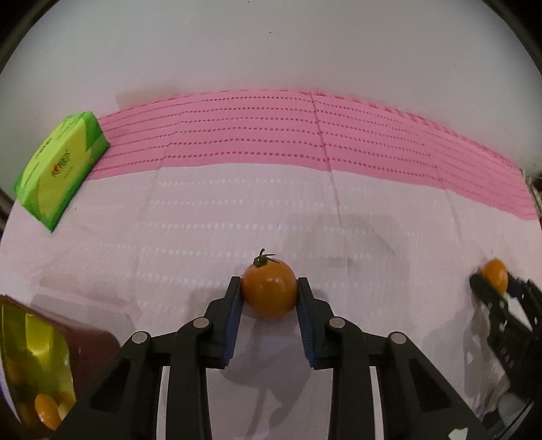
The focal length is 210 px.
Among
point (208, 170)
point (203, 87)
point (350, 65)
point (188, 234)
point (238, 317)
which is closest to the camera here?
point (238, 317)

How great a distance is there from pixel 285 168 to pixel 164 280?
12.7cm

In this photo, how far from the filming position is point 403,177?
17.1 cm

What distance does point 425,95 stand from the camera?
0.646 ft

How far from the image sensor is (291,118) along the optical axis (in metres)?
0.200

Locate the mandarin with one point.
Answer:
(495, 280)

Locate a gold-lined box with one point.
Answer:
(34,372)

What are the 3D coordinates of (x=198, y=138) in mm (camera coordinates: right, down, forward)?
(-71, -91, 186)

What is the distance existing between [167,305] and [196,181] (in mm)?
99

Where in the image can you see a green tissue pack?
[59,169]

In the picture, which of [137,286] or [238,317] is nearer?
[238,317]

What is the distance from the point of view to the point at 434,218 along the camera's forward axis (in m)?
0.152

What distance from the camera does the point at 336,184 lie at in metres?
0.162

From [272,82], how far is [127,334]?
30.6 centimetres

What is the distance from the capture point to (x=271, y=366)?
10.4 centimetres

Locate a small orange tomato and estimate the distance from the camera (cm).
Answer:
(269, 291), 9.7 cm

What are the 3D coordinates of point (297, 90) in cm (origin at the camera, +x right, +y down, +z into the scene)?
(3.6, -18.3, 22.8)

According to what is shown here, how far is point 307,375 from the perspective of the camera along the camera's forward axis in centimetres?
10.1

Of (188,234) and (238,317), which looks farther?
(188,234)

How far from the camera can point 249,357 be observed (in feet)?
0.347

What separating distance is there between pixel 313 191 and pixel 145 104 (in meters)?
0.278
